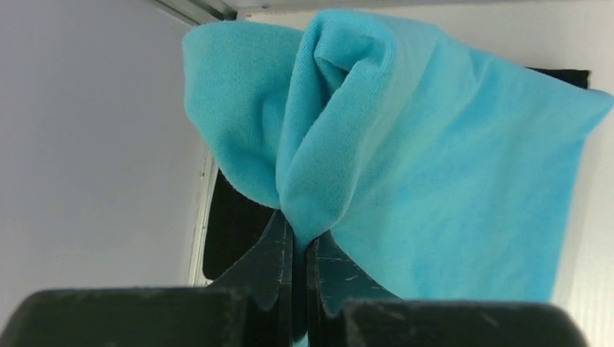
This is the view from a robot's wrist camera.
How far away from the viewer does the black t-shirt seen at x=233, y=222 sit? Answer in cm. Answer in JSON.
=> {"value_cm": 35.6}
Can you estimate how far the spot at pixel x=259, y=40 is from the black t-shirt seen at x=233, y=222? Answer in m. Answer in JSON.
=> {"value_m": 0.256}
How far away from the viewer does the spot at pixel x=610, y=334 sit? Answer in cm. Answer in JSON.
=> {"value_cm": 24.6}
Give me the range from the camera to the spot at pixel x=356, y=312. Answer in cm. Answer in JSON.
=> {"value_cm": 3.3}
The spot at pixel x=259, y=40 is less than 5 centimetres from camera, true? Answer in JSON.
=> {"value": false}
